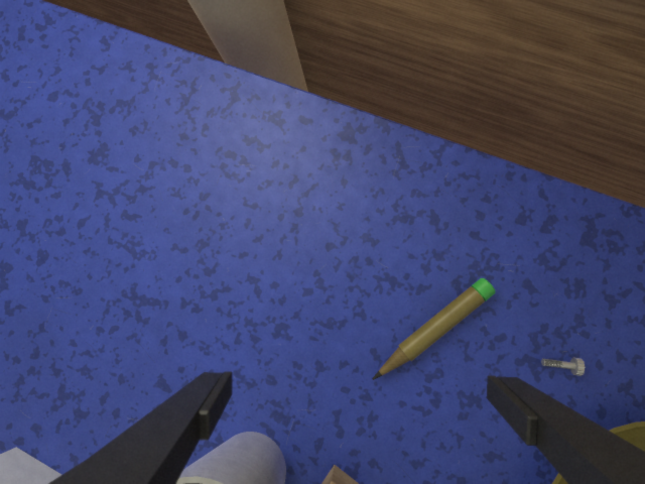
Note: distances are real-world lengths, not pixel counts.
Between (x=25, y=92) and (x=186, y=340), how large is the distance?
0.880 ft

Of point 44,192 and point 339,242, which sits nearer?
point 339,242

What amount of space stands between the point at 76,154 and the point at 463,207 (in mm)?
327

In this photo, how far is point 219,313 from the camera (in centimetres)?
32.2

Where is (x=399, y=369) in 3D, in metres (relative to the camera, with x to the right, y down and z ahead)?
(0.057, 0.095, 0.303)

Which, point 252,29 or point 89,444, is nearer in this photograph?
point 89,444

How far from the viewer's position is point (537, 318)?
298mm

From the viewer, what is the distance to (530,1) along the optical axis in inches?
12.54

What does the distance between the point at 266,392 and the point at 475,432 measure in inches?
6.11

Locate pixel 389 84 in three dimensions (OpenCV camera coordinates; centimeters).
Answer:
(8.6, -20.3, 52.2)

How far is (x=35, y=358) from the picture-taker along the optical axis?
0.332m

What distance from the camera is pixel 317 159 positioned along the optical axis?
32.9 cm

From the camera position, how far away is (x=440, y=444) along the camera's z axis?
293 mm

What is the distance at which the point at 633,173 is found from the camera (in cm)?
49.8

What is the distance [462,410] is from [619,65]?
0.315m

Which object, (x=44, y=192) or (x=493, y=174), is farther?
(x=44, y=192)

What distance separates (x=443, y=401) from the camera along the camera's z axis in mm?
297
